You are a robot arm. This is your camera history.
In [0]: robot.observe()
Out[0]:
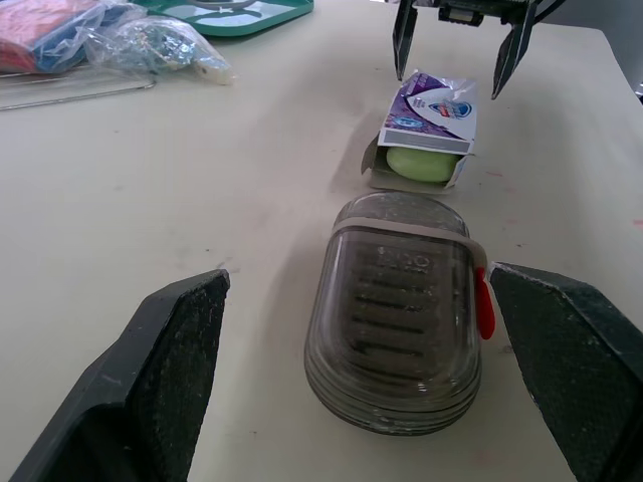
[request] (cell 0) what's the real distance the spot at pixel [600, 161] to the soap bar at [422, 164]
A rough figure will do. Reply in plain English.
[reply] The actual distance between the spot at pixel [600, 161] and the soap bar at [422, 164] is close to 15 cm.
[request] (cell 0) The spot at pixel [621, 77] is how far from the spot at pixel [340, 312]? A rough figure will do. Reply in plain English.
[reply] From the spot at pixel [340, 312] to the spot at pixel [621, 77] it is 48 cm.
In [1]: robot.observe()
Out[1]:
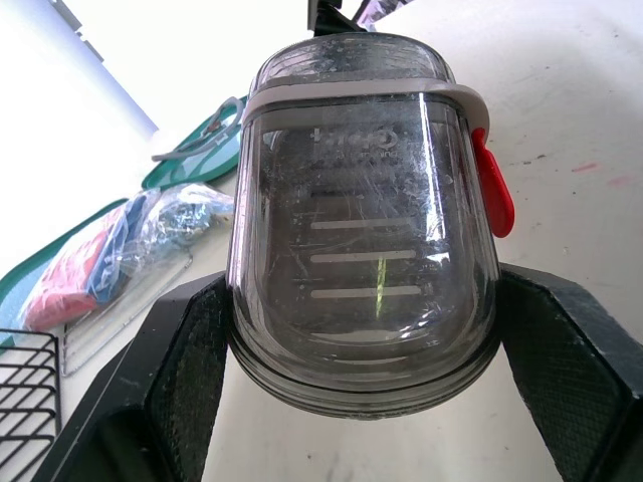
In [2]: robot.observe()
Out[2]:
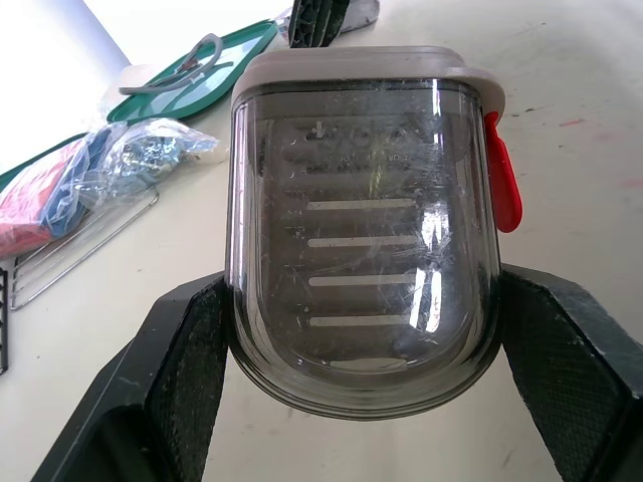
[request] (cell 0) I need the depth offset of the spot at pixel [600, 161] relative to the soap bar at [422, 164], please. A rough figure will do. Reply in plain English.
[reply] The camera's distance to the spot at pixel [600, 161] is greater than its distance to the soap bar at [422, 164] by 5 cm.
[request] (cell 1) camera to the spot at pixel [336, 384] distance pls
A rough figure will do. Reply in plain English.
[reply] The camera is separated from the spot at pixel [336, 384] by 8 cm.
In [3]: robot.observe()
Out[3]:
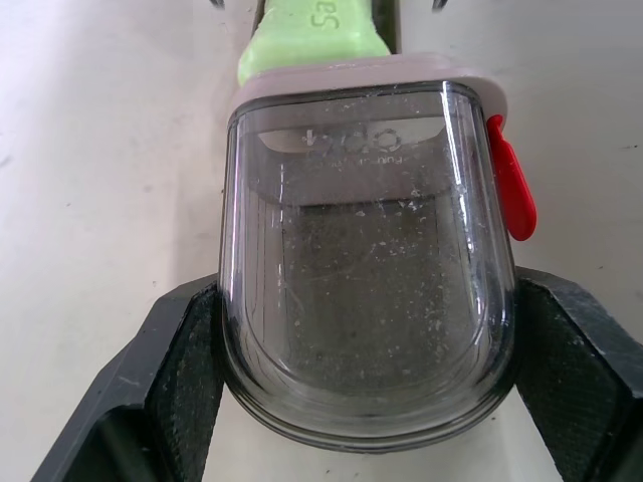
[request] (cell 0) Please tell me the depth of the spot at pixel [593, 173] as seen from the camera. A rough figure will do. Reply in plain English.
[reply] The distance from the camera to the spot at pixel [593, 173] is 29 cm.
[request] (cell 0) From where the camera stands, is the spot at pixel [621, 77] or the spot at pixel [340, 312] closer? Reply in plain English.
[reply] Measured from the camera, the closer of the spot at pixel [621, 77] and the spot at pixel [340, 312] is the spot at pixel [340, 312].
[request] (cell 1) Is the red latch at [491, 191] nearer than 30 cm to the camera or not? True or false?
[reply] True.
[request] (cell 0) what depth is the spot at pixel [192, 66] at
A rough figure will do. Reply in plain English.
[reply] The spot at pixel [192, 66] has a depth from the camera of 40 cm.
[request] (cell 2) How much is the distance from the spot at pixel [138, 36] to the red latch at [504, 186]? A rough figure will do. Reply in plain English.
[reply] The actual distance between the spot at pixel [138, 36] and the red latch at [504, 186] is close to 101 cm.
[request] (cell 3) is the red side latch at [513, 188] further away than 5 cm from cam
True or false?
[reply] True.
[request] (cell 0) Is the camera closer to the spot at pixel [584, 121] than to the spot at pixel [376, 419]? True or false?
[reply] False.
